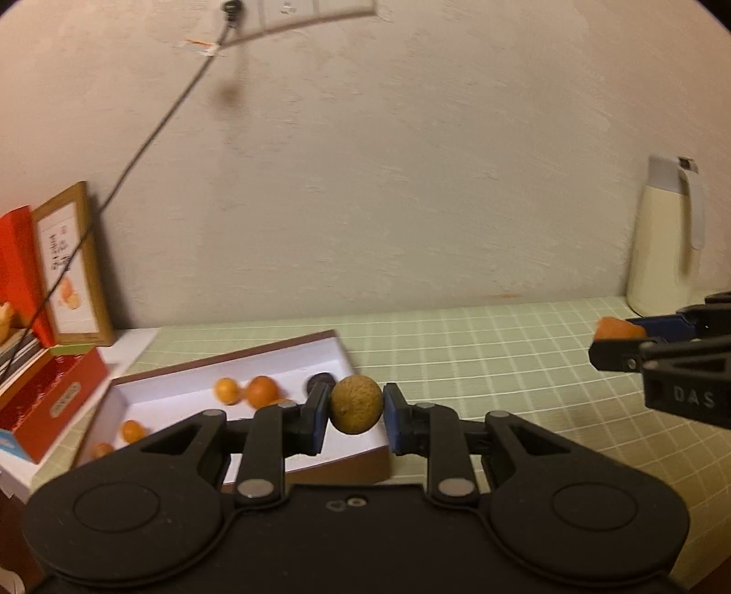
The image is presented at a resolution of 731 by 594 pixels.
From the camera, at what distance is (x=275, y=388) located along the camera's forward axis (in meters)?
0.366

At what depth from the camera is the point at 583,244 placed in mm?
492

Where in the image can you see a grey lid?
[664,174]

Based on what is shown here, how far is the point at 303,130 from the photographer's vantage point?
46.4 cm

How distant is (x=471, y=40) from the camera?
37.3 cm

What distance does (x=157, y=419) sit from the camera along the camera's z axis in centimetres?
36.4

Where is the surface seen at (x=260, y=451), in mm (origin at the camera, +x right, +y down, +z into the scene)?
(-24, 34, 75)

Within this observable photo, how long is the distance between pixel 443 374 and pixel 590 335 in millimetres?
241

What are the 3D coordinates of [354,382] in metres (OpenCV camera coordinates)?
(-0.002, 0.032, 0.146)

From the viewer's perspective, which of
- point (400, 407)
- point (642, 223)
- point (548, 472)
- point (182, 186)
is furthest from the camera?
point (182, 186)

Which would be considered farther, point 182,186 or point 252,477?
point 182,186

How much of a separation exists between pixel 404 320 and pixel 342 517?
476 mm

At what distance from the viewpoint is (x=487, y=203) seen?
488 millimetres

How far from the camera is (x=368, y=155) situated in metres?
0.475

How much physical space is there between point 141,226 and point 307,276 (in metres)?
0.351

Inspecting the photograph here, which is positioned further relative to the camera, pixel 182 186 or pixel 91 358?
pixel 182 186

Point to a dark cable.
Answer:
(155, 135)

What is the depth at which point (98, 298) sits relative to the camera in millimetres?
545

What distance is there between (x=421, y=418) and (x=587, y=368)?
1.204 ft

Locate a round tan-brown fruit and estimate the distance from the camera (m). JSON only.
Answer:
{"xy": [355, 410], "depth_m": 0.139}
